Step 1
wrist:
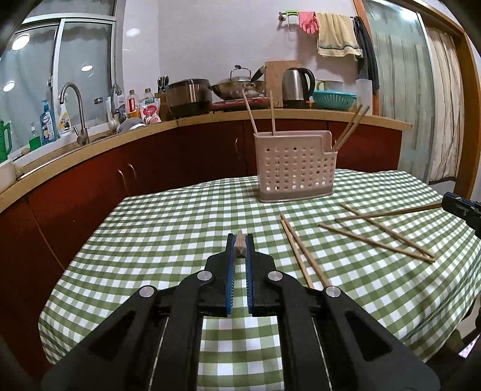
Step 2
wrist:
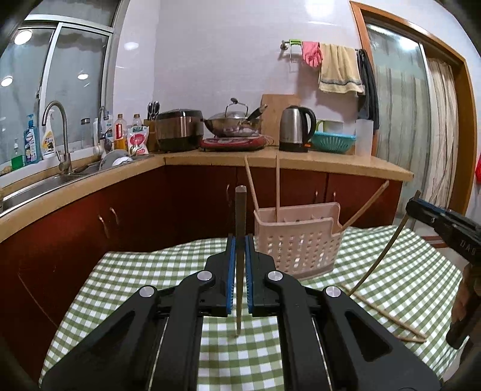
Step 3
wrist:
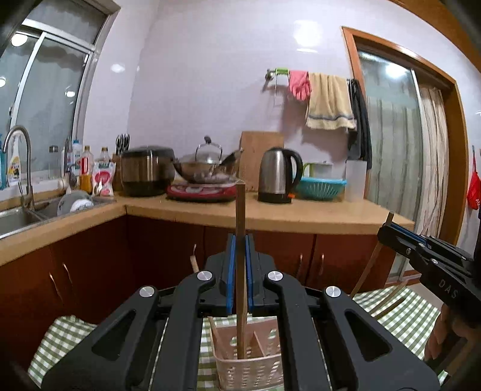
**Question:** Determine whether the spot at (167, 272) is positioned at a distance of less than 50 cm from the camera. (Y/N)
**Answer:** N

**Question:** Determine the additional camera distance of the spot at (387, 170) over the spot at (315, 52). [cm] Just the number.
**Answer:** 23.0

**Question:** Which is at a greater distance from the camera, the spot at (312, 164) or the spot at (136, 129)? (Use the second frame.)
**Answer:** spot at (136, 129)

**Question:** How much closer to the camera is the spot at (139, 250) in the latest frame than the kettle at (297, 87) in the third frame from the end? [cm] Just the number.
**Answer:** 11.9

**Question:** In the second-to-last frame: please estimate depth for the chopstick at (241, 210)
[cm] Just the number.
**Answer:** 10.8

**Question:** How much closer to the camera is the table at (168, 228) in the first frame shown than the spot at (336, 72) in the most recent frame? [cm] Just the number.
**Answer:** 54.9

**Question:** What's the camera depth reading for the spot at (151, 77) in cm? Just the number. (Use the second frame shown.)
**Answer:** 122.4

